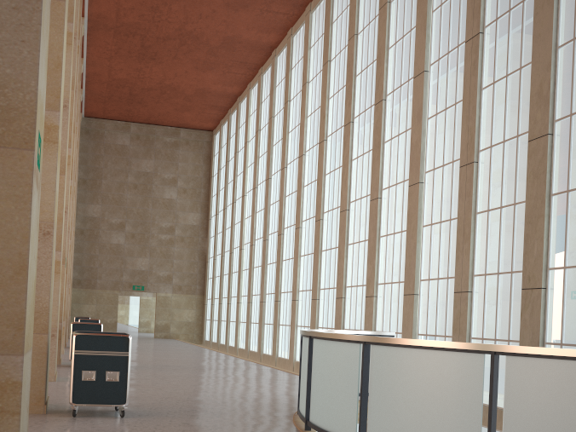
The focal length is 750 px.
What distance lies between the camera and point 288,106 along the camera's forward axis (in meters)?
40.5

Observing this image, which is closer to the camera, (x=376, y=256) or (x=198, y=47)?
(x=376, y=256)

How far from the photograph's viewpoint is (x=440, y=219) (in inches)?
884

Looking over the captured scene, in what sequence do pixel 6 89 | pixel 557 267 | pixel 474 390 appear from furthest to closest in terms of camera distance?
pixel 557 267, pixel 474 390, pixel 6 89

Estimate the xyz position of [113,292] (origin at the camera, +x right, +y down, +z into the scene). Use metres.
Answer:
(-13.98, 6.13, 60.09)

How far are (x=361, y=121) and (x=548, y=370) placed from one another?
874 inches

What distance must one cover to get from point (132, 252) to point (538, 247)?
4730 cm

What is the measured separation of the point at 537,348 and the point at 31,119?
594 cm

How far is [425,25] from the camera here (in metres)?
24.6

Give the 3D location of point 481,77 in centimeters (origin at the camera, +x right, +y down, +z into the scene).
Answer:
(523, -368, 2100)

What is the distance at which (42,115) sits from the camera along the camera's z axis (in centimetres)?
869

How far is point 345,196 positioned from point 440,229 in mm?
8426

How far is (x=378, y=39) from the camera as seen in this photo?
2849 centimetres

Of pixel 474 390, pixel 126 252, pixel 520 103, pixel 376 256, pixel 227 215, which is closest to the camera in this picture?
pixel 474 390

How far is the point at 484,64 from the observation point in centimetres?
2100

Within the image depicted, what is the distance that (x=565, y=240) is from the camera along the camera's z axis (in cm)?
1659

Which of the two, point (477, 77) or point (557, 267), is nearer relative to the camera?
point (557, 267)

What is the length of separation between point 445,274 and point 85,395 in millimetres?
11942

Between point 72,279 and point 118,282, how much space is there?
11.5 ft

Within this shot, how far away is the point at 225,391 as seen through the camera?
1937cm

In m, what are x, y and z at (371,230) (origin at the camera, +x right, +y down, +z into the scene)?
(3.02, 0.54, 27.34)

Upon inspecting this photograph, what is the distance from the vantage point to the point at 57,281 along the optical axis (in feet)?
66.2

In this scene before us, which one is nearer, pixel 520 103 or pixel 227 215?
pixel 520 103
